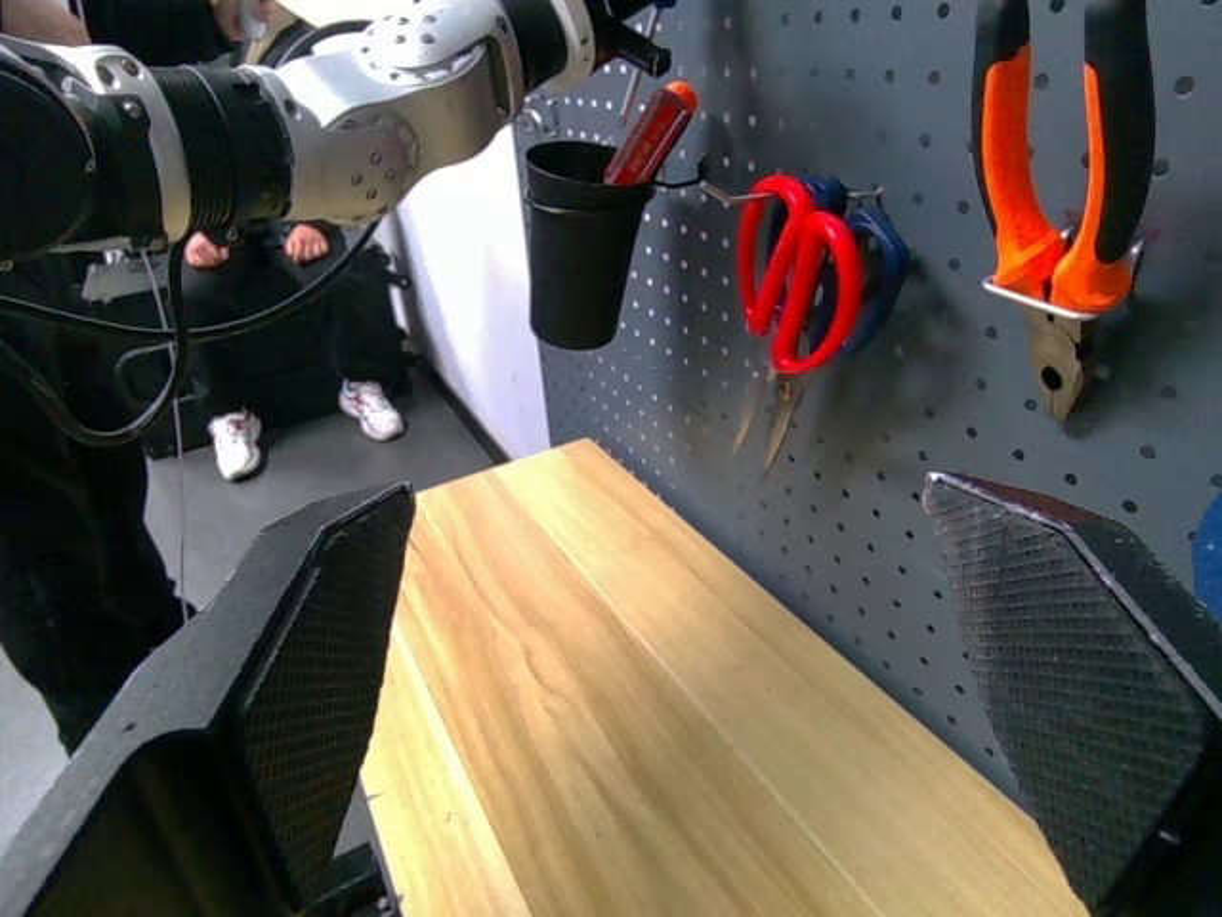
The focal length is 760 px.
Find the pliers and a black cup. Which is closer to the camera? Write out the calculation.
Pliers: at (1079, 277), depth ≈ 23.2 cm
Black cup: at (583, 218), depth ≈ 43.0 cm
Comparison: 23.2 < 43.0
Closer to the camera: pliers
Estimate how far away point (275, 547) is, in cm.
7.4
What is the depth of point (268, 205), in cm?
29.4
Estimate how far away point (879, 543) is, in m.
0.425
